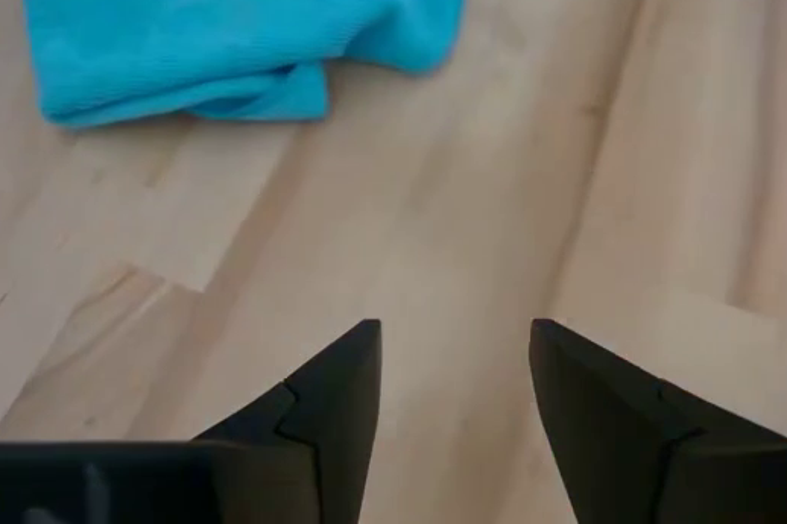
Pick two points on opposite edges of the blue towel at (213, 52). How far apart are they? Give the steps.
Physical size ~ 19.4 cm
Edges: (32, 52), (448, 52)
Size in pixels = 448 - 32 = 416 px
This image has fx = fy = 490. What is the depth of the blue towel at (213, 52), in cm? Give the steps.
Distance from the camera = focal length * physical size / size in pixels = 490 * 19.4 / 416 = 22.9 cm
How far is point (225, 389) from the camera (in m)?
0.195
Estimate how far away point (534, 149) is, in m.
0.239
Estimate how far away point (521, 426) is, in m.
0.195
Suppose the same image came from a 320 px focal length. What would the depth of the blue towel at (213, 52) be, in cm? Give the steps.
Distance from the camera = focal length * physical size / size in pixels = 320 * 19.4 / 416 = 14.9 cm
